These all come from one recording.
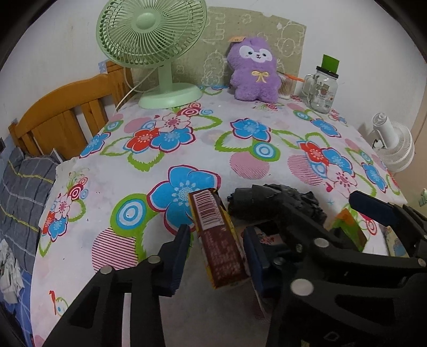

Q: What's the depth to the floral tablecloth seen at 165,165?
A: 21.0cm
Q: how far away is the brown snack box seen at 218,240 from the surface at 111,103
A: 60.7cm
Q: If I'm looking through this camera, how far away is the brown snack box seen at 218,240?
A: 10.0cm
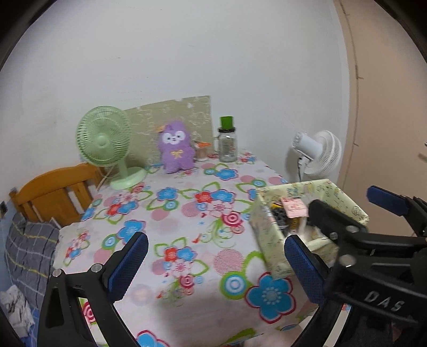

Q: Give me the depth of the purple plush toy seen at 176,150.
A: 61.3cm
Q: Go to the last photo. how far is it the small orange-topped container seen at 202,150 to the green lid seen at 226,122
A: 15.6cm
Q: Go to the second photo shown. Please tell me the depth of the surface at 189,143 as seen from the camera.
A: 65.2cm
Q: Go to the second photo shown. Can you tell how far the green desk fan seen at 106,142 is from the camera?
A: 42.4cm
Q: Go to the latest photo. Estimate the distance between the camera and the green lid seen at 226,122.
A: 60.6cm
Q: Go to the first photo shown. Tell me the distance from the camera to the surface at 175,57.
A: 24.4cm
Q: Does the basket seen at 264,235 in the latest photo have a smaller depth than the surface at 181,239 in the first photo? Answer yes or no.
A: No
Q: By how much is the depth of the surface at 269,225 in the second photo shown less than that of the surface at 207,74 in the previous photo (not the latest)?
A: 18.8cm
